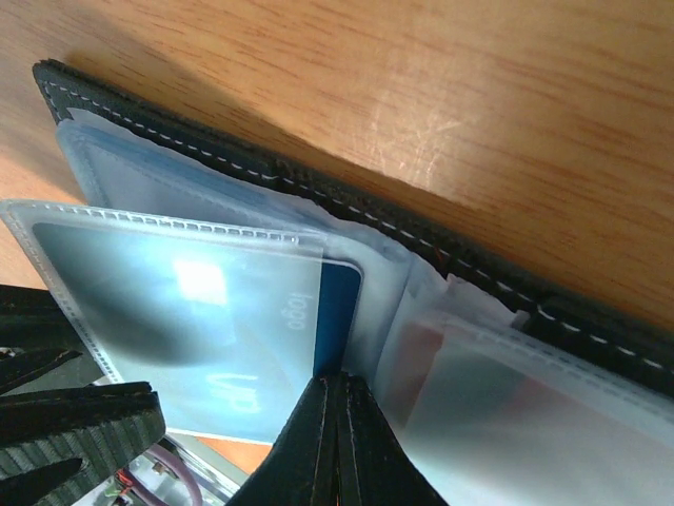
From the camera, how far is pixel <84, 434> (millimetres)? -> 74 mm
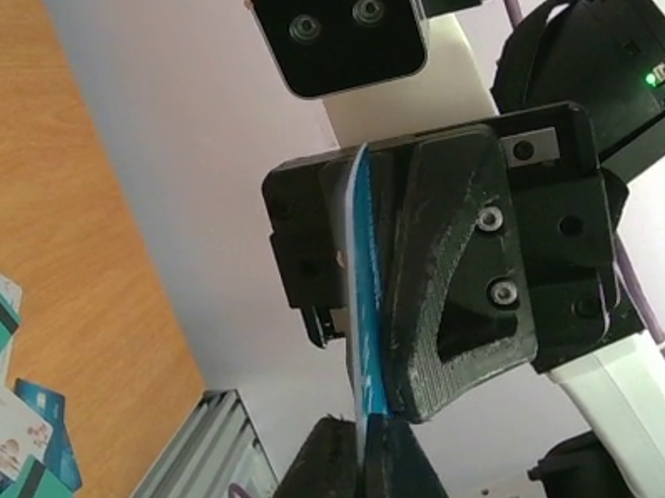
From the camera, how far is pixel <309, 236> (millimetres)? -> 203 mm
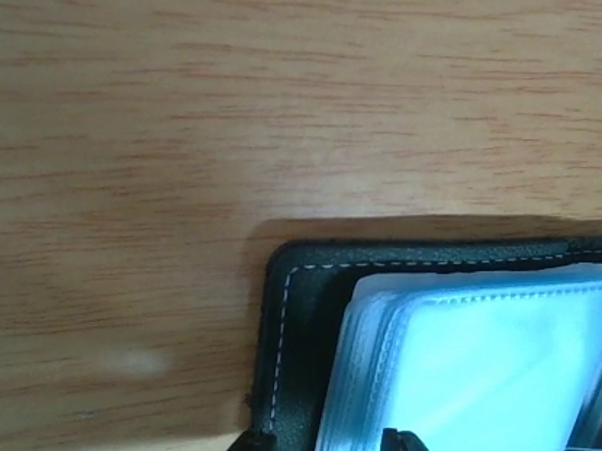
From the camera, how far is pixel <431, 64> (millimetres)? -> 87 mm
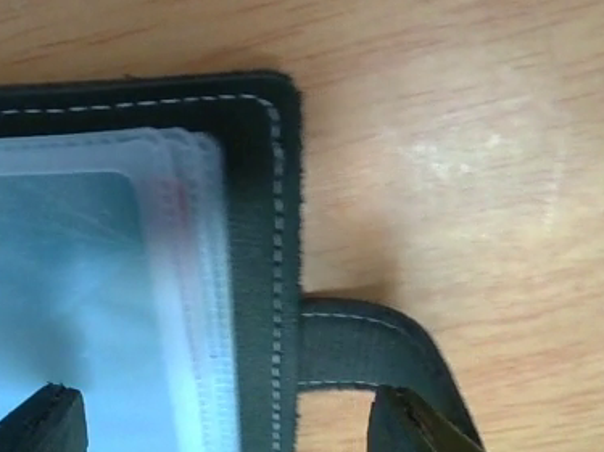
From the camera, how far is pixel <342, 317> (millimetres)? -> 109 mm
